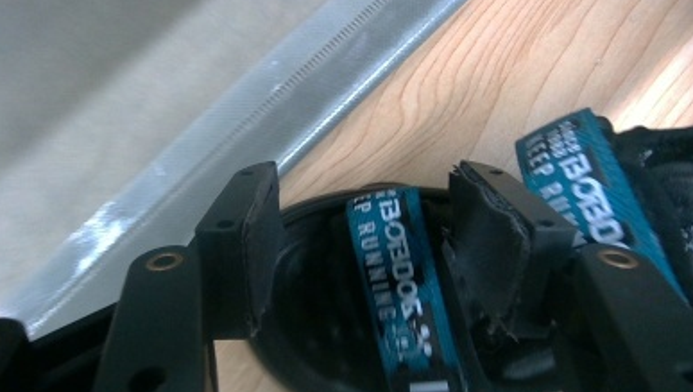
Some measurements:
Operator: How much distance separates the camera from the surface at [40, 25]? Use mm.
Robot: 164 mm
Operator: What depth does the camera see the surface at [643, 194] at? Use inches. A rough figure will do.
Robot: 4 in
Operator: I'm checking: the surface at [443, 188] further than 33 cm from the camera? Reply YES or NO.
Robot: NO
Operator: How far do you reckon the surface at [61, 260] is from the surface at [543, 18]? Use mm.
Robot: 233 mm
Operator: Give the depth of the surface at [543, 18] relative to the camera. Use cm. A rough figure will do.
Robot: 18 cm
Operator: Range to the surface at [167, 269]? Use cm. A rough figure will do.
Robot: 7 cm
